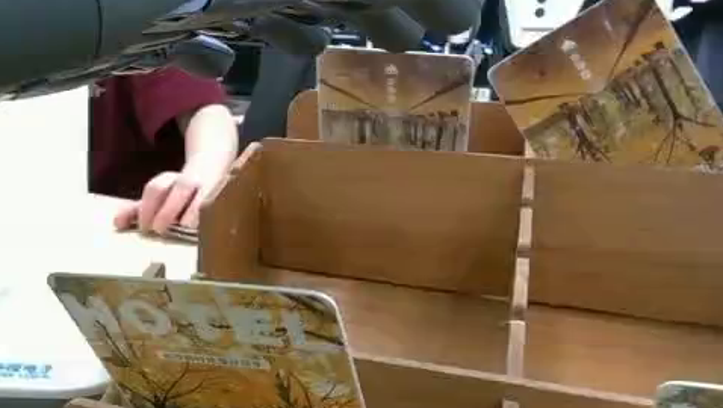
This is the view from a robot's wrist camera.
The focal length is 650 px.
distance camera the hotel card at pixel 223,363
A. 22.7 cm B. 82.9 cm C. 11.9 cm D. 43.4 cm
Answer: C.
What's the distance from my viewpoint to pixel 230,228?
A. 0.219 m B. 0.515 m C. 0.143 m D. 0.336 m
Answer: A.
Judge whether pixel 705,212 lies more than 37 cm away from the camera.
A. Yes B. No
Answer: B.
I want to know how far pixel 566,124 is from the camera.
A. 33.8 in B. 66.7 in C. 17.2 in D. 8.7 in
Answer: D.
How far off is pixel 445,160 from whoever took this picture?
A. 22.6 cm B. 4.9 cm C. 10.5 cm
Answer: A.
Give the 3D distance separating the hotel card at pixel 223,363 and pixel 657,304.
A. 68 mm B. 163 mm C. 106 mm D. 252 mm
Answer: B.
